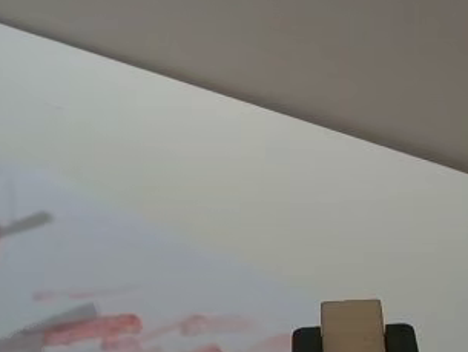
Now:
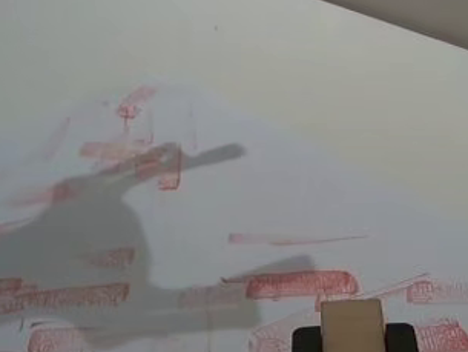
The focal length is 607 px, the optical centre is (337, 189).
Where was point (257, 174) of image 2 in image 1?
[65, 238]
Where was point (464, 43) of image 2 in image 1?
[267, 104]
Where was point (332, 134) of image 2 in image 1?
[137, 196]
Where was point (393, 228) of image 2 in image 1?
[178, 273]
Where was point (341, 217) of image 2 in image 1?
[134, 269]
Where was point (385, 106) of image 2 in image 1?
[188, 167]
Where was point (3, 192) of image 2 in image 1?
out of view
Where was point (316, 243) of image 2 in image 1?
[109, 293]
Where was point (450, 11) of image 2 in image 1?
[252, 78]
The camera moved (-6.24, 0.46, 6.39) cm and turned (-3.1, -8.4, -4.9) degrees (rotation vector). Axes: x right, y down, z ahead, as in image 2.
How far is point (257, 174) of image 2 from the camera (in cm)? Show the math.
In image 1: (65, 238)
Lens distortion: small
Without the rotation = (65, 238) rotated by (3.1, 8.4, 4.9) degrees = (165, 185)
Shift in x = 165 − 257 = -92 px
Pixels from centre = 165 − 337 = -172 px
Depth = (focal length × move right − pixels from centre × move ahead) ÷ shift = (607 × (-6.24) − (-172) × 6.39) ÷ (-92) = (-3787.68 − (-1099.08)) ÷ (-92) = -2688.6 ÷ (-92) = 29.2 cm
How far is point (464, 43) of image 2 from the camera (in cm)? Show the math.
In image 1: (267, 104)
Lens distortion: small
Without the rotation = (267, 104) rotated by (3.1, 8.4, 4.9) degrees = (365, 69)
Shift in x = 365 − 464 = -99 px
Pixels from centre = 365 − 337 = 28 px
Depth = (focal length × move right − pixels from centre × move ahead) ÷ shift = (607 × (-6.24) − 28 × 6.39) ÷ (-99) = (-3787.68 − 178.92) ÷ (-99) = -3966.6 ÷ (-99) = 40.1 cm
